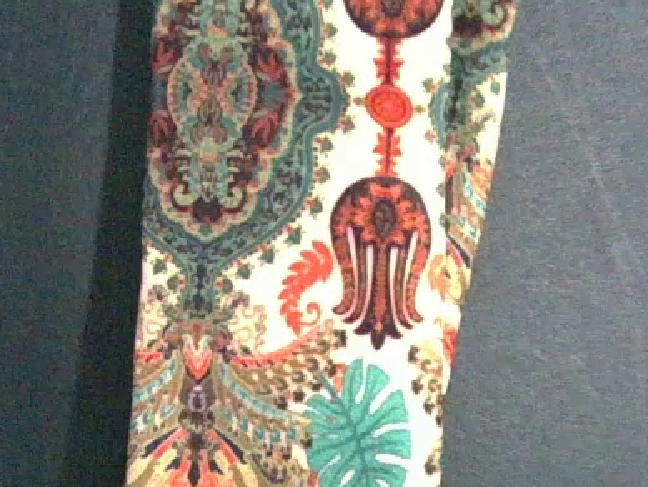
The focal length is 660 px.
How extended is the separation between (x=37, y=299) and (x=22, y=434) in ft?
0.067

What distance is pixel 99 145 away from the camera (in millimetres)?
89

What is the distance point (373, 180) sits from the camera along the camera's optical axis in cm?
7.9

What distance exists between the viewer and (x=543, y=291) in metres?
0.098

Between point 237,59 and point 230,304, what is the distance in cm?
2.9

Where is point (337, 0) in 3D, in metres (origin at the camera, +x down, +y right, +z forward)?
(-0.028, 0.001, 0.080)

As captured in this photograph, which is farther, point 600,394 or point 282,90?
point 600,394

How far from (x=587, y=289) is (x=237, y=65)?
0.196ft

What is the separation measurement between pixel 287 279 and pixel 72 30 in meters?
0.045

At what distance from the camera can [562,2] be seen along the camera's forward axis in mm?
96

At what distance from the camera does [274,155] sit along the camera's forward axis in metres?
0.079

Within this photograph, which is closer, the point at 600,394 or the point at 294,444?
the point at 294,444

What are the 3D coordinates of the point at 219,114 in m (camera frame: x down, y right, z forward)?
(-0.015, -0.013, 0.078)

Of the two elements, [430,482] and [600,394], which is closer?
[430,482]

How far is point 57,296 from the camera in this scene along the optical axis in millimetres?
90

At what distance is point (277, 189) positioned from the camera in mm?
78

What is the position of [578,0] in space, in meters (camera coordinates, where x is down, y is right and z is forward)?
(-0.033, 0.035, 0.096)

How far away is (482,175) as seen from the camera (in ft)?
0.287

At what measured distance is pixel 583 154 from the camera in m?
0.098

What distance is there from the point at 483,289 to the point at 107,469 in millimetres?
61
